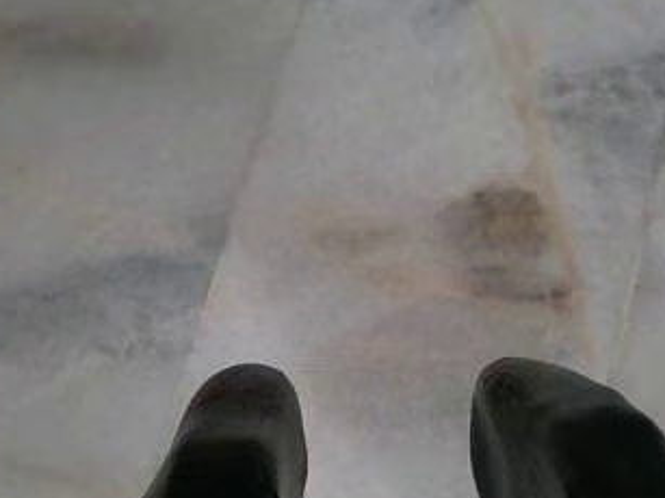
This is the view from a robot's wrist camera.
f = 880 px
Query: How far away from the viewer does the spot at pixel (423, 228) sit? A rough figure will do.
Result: around 71 cm
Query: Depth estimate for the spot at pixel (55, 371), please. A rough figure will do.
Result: around 64 cm
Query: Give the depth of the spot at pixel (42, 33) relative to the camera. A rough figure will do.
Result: around 70 cm
